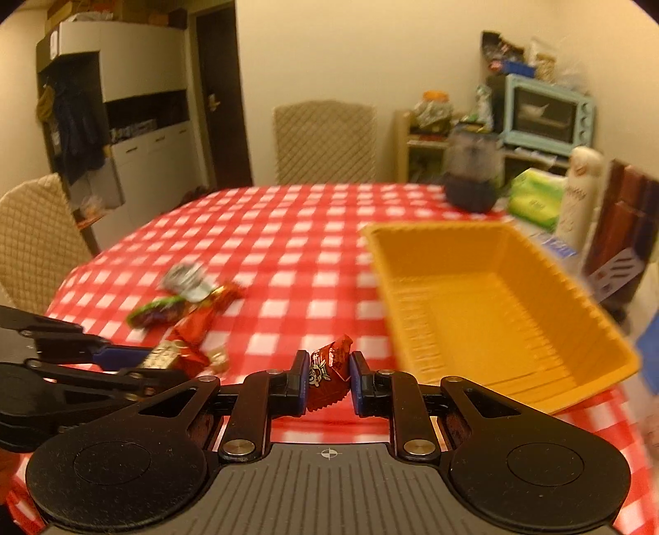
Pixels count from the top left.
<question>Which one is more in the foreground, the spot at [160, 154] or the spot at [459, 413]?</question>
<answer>The spot at [459, 413]</answer>
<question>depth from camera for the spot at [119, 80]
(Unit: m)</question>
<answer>Around 1.569 m</answer>
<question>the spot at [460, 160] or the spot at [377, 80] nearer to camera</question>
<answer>The spot at [460, 160]</answer>
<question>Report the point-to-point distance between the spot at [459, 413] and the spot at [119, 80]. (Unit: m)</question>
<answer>Around 2.751 m</answer>
